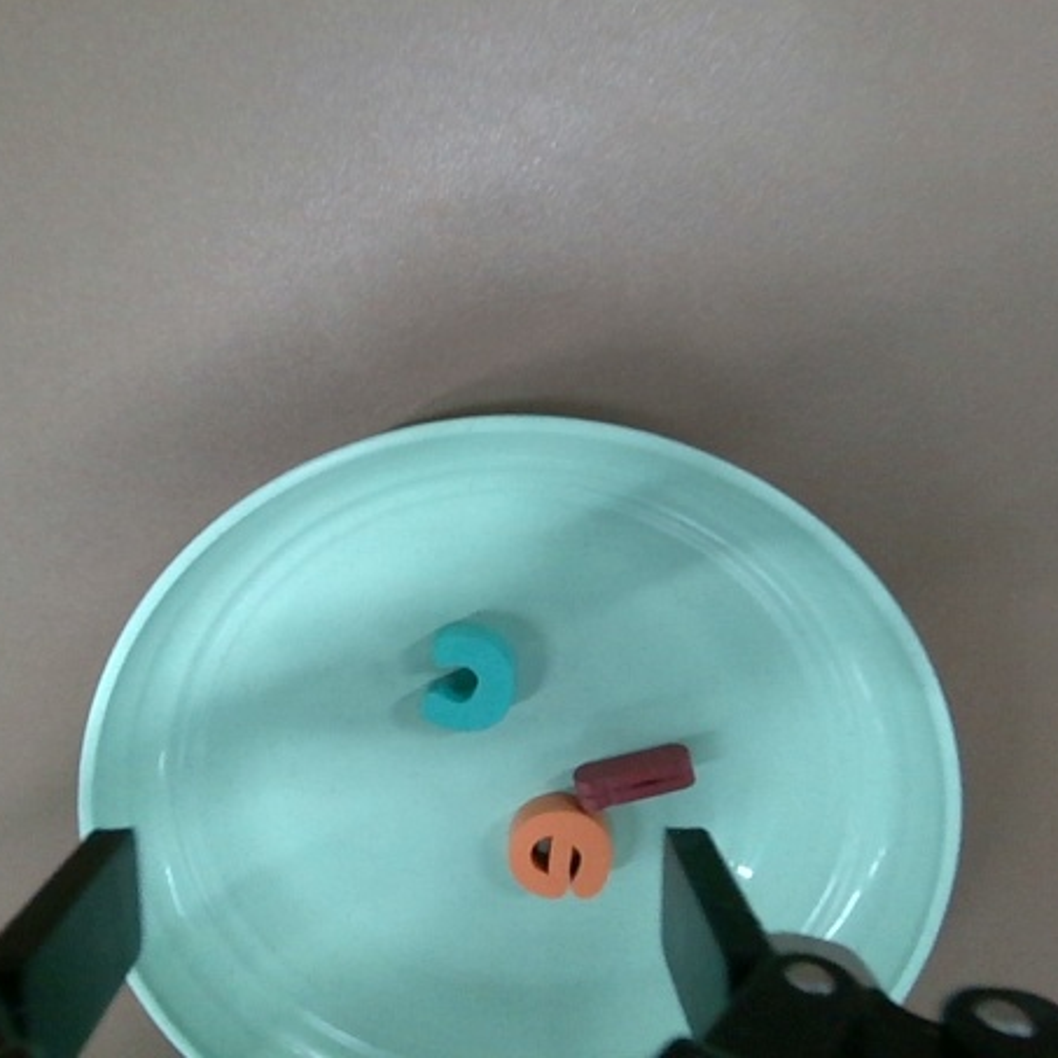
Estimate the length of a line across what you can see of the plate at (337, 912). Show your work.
Physical size ≈ 18.5 cm
Edge pixels: (87, 736), (951, 736)
Size in the image = 951 − 87 = 864 px
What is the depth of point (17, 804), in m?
0.227
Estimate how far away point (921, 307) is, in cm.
19.3
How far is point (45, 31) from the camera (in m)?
0.185
